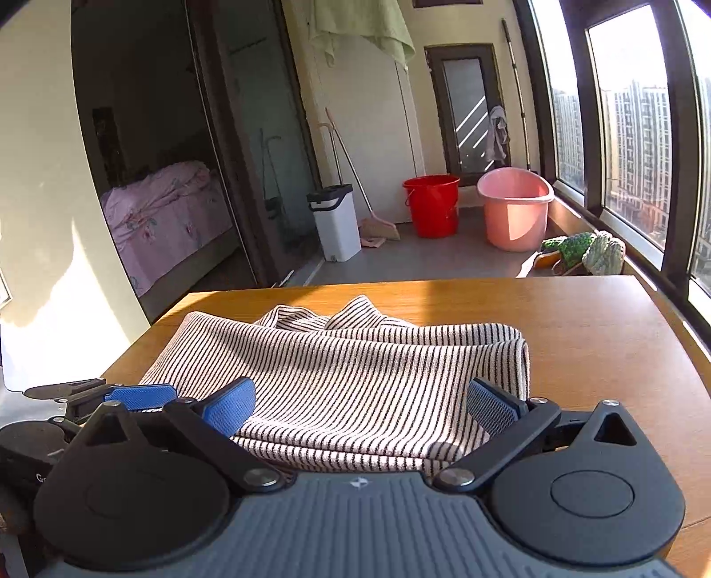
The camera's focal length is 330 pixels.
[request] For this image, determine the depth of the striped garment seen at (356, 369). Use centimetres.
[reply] 22.4 centimetres, roughly.
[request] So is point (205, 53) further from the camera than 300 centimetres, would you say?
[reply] No
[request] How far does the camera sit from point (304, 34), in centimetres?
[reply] Close to 161.6 centimetres.
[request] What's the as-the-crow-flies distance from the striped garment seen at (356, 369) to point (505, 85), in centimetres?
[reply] roughly 215.9 centimetres
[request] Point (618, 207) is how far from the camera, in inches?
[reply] It's 42.1 inches away.
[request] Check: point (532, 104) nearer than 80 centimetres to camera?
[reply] No
